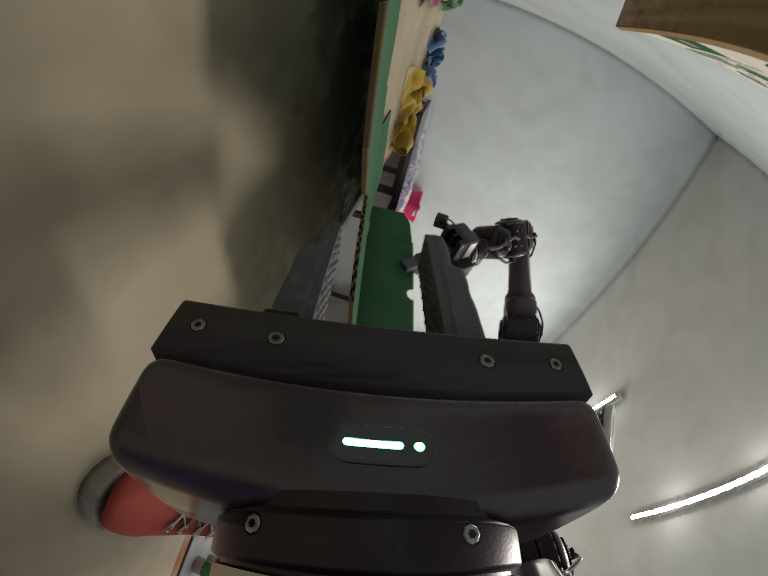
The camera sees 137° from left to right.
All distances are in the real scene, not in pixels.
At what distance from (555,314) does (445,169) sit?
1777 millimetres

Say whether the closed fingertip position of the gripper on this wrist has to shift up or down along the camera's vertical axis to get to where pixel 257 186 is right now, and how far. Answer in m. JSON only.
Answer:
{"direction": "up", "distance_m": 0.044}

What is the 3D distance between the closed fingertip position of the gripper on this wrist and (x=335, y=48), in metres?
0.18

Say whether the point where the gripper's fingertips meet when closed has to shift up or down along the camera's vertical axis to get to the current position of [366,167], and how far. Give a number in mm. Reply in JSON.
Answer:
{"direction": "up", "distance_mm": 30}

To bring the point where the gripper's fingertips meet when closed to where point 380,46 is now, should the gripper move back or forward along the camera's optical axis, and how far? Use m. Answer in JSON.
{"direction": "back", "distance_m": 0.079}

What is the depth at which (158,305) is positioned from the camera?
0.13 m

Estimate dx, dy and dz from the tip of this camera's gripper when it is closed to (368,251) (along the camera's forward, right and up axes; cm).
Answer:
(35.2, -2.3, 3.7)

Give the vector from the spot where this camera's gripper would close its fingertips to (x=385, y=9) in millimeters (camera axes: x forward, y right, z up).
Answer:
(-89, 2, 64)

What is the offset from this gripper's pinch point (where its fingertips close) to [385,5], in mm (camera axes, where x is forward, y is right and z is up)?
(-90, 2, 65)

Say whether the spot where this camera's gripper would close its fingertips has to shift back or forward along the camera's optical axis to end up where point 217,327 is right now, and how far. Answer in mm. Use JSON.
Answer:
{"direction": "back", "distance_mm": 93}

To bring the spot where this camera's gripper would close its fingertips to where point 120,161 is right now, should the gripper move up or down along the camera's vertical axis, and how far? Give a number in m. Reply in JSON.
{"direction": "up", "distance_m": 0.022}

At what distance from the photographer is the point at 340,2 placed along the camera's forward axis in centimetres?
17.3

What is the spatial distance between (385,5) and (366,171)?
74 millimetres

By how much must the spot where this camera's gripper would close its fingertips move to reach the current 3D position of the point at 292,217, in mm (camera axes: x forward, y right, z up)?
(110, -80, 41)

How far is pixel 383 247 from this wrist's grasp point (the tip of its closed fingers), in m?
0.37

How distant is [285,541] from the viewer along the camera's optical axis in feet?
0.11

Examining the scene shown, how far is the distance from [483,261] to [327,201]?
2.42m

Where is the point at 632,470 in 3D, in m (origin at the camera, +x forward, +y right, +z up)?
(1.374, 1.581, -1.161)

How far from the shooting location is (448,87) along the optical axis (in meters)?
1.70

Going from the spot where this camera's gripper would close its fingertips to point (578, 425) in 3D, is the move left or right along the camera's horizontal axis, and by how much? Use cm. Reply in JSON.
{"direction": "right", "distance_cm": 4.5}
